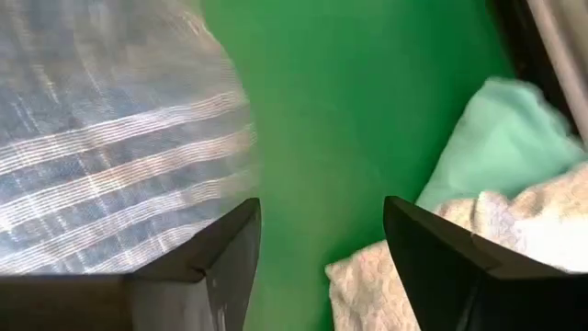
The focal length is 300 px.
### Q: in the end effector's frame, how should the end effector translate to align with the cloth at x=88, y=169?
left by 0.105m; up by 0.007m

### how much further does the gripper need to advance to be level with the cloth at x=88, y=169
approximately 0.030m

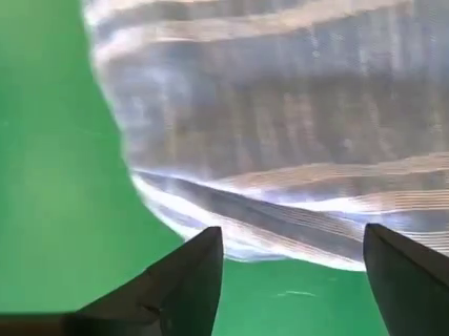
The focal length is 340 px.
### Q: in the end effector's frame, how should the end effector translate to align with the cloth at x=325, y=116?
right by 0.020m; up by 0.032m

### how much further does the gripper need to advance to be level with the cloth at x=325, y=116
approximately 0.068m

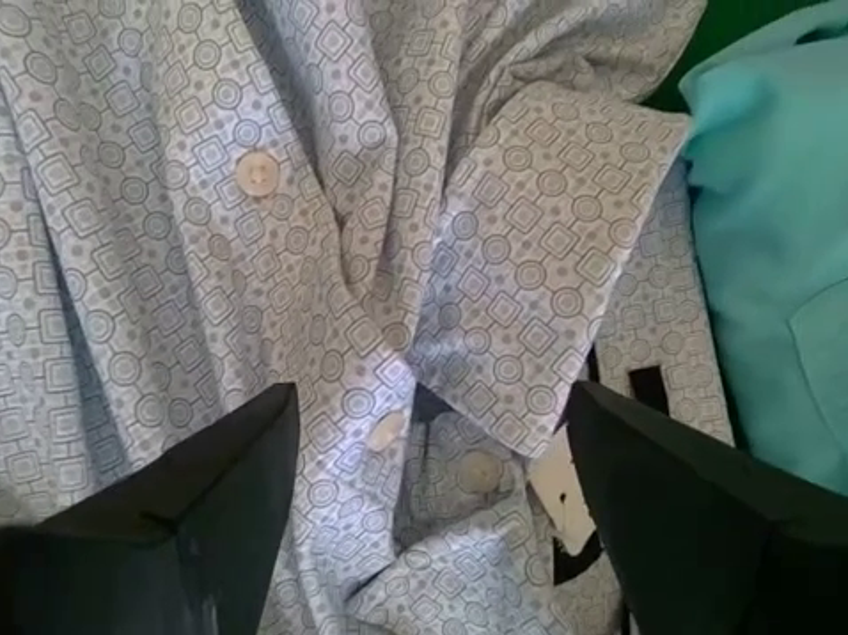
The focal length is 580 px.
### Q: in the end effector's frame, how should the end effector translate to align with the cloth at x=822, y=222?
right by 0.124m; up by 0.023m

### how much further does the gripper need to advance to be level with the cloth at x=822, y=222
approximately 0.078m

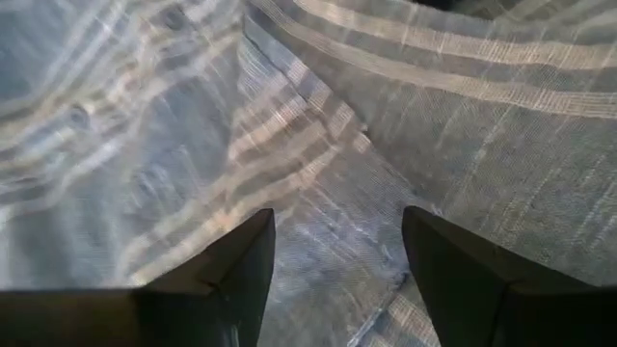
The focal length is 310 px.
### Q: in the end effector's frame, how should the end effector translate to align with the cloth at x=198, y=111?
left by 0.075m; up by 0.026m

### how much further does the gripper need to advance to be level with the cloth at x=198, y=111
approximately 0.087m

